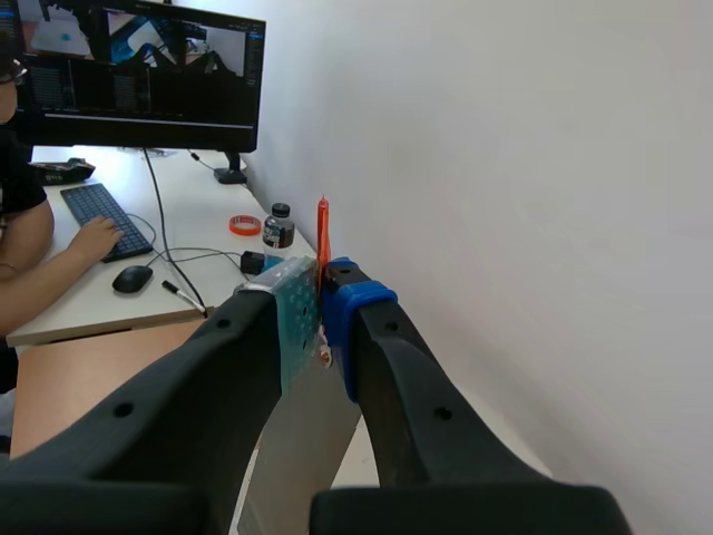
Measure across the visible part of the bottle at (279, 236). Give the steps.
Actual size ≈ 6.6 cm
Endpoints: (263, 236), (293, 236)
Size in pixels = 293 - 263 = 30 px
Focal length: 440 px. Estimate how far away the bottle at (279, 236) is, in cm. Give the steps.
Distance = focal length · actual size / size in pixels = 440 · 6.6 / 30 = 96.8 cm
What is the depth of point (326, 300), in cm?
12.1
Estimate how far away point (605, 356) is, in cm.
58.9
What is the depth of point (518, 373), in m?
0.721
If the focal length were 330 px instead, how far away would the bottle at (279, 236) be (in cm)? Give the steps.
Distance = focal length · actual size / size in pixels = 330 · 6.6 / 30 = 72.6 cm
